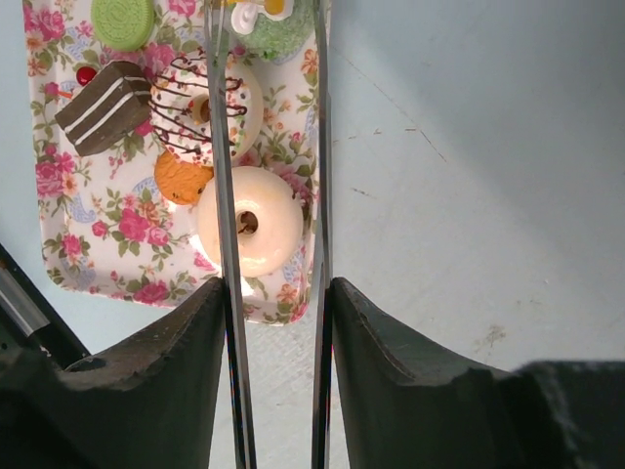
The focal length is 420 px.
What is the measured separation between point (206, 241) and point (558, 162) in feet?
0.685

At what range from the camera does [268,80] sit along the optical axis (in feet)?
0.861

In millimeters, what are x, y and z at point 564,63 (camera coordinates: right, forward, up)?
(134, 235, 92)

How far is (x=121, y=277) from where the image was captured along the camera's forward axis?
315 mm

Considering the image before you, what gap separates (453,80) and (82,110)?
0.762 ft

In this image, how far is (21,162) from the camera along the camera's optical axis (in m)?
0.315

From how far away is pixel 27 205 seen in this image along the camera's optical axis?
0.323 meters

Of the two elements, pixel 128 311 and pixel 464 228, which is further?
pixel 128 311

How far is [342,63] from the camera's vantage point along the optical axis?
10.07 inches

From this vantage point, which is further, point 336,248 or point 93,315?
point 93,315

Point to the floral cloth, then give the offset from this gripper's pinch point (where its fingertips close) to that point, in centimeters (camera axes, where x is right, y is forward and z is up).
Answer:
(70, 227), offset (-17.7, 16.6, 2.4)

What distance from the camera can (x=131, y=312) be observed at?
0.323 m

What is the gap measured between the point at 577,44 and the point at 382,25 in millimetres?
102

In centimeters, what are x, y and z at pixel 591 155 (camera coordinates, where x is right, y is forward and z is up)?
(15.2, 24.2, 4.3)

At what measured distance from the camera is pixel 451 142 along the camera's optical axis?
0.833 ft

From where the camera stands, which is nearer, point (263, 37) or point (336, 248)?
point (263, 37)

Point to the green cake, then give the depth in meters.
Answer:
(286, 35), 0.238 meters

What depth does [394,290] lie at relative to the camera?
279mm

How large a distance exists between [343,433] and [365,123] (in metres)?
0.217
